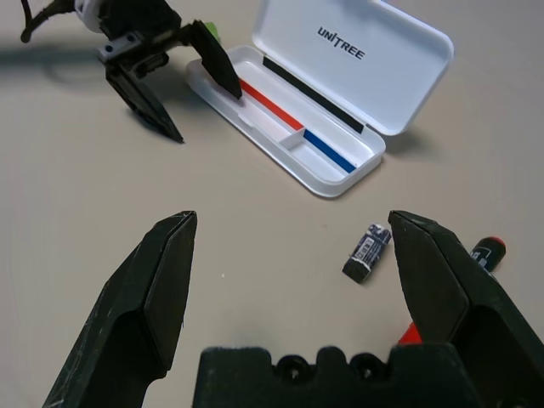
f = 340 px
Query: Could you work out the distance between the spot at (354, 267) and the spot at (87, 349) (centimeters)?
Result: 17.8 centimeters
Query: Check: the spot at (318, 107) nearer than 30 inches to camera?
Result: yep
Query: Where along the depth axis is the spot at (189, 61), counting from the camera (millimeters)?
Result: 351 millimeters
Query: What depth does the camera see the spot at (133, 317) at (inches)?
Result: 2.9 inches
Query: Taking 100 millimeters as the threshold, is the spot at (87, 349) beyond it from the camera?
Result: nope
